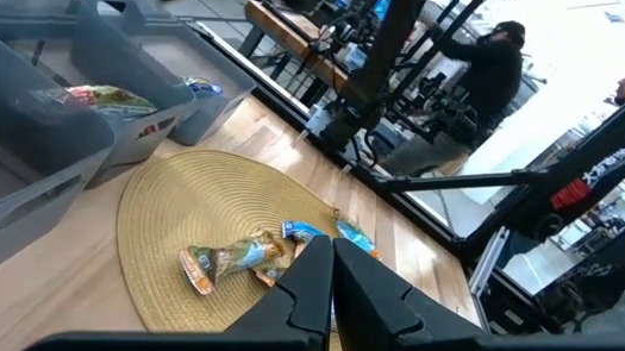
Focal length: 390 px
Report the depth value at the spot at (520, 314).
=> 79.5 centimeters.
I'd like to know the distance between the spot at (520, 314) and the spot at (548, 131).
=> 409.8 centimeters.
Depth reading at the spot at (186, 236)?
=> 34.8 centimeters.
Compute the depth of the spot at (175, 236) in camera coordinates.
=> 33.9 centimeters.
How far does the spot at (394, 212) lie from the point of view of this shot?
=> 77.6 centimeters.
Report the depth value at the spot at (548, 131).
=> 422.1 centimeters.
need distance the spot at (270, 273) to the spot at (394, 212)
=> 46.2 centimeters.
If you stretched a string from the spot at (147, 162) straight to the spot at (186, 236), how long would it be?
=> 10.0 centimeters.
